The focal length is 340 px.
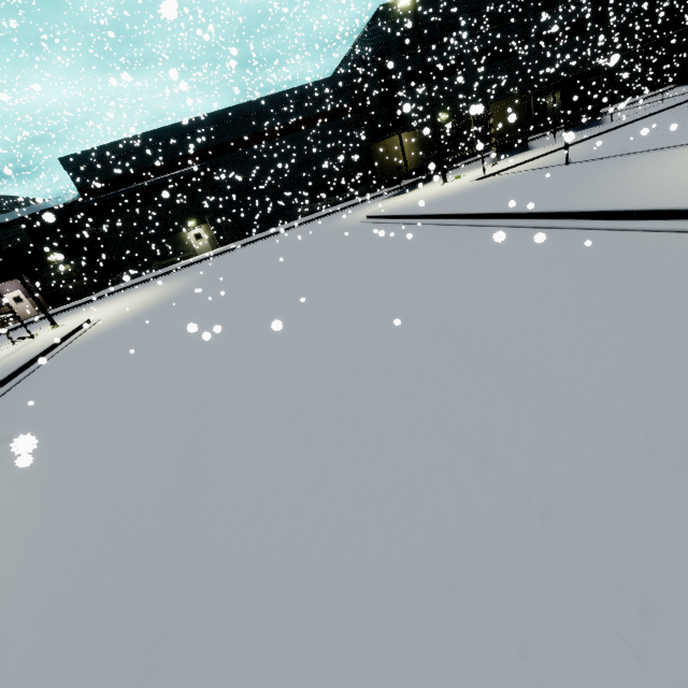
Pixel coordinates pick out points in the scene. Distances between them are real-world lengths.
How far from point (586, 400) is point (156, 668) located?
152 inches

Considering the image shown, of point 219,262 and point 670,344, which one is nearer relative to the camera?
point 670,344

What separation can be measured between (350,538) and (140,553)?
2041 millimetres

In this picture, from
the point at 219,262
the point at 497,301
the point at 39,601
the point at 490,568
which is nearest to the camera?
the point at 490,568

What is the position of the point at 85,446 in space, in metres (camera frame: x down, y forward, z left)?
(1.61, 5.41, 4.07)

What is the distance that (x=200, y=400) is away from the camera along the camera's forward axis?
5594 millimetres

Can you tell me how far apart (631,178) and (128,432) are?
480 inches

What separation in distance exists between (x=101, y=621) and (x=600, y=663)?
131 inches

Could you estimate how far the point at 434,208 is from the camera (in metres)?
14.1

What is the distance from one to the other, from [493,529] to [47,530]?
4.67 meters

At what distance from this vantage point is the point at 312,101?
33219mm

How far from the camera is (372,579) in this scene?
2.32 meters

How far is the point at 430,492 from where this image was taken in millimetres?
2773

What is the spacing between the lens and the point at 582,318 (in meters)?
4.27

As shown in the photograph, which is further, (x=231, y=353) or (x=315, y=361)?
(x=231, y=353)

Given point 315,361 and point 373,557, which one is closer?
point 373,557

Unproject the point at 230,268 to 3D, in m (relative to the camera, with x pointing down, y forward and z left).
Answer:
(-4.31, 19.55, 6.44)

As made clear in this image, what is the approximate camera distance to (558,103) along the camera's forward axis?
4059cm

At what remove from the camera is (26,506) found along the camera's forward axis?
4.42m

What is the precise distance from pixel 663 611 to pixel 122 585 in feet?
12.3

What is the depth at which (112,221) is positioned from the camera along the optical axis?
104 feet

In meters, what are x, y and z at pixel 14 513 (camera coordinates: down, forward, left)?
(2.15, 4.38, 4.19)

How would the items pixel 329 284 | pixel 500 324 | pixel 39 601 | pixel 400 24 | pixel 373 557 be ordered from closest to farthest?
pixel 373 557 → pixel 39 601 → pixel 500 324 → pixel 329 284 → pixel 400 24
